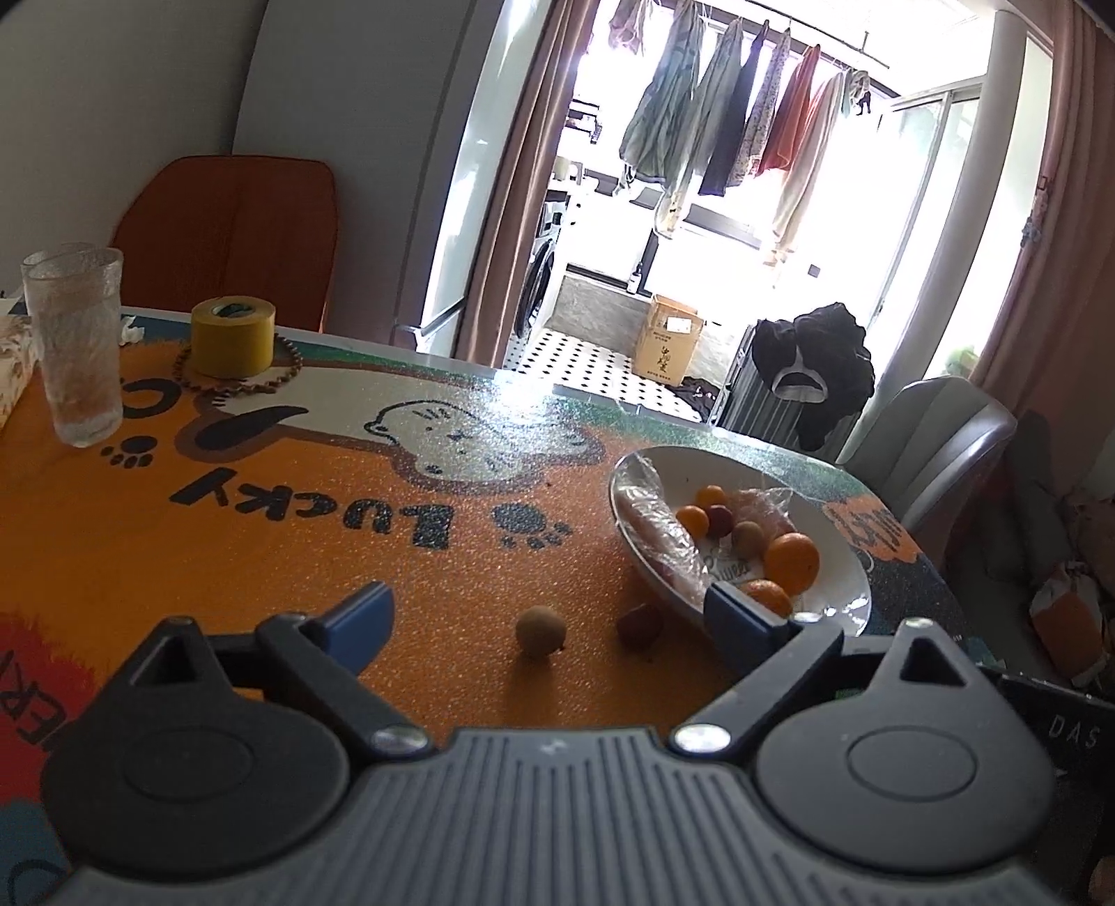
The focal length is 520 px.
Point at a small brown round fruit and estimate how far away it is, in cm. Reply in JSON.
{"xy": [540, 627], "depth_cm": 24.0}
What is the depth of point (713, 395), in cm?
268.1
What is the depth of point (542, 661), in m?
0.25
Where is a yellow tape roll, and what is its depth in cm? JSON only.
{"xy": [230, 328], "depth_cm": 35.1}
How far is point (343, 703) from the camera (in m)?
0.07
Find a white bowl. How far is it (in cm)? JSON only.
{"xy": [842, 592], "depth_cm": 31.7}
